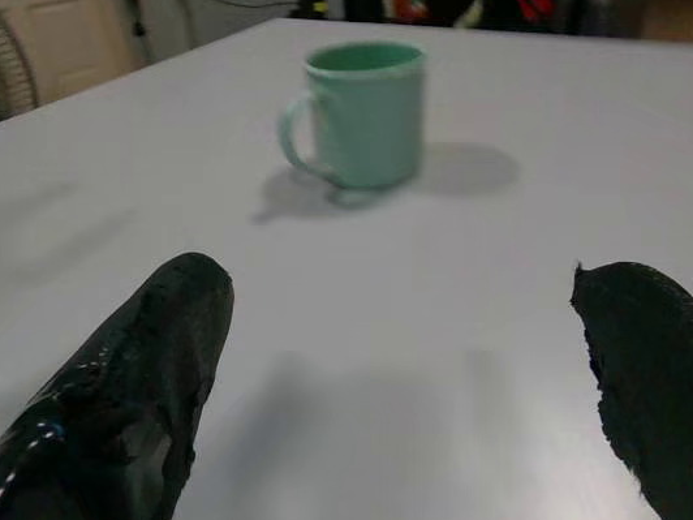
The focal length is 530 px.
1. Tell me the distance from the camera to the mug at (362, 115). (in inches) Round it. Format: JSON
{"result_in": 12}
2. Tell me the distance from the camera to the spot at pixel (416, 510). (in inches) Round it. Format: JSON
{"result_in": 7}
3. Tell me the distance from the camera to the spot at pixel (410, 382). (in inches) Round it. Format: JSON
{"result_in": 8}
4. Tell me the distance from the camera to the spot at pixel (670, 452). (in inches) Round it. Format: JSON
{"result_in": 3}
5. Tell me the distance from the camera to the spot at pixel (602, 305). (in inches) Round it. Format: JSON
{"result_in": 4}
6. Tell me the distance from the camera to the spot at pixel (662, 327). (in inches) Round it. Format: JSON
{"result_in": 3}
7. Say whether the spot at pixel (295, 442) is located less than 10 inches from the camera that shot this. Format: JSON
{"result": true}
